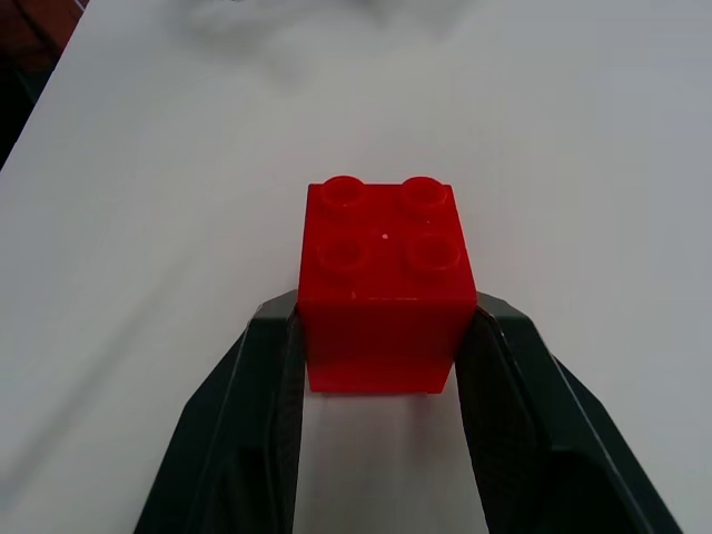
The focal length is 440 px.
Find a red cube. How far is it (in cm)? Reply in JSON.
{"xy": [385, 283], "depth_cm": 7.7}
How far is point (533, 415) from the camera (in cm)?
5.9
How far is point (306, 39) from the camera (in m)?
0.212
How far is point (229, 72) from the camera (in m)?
0.197
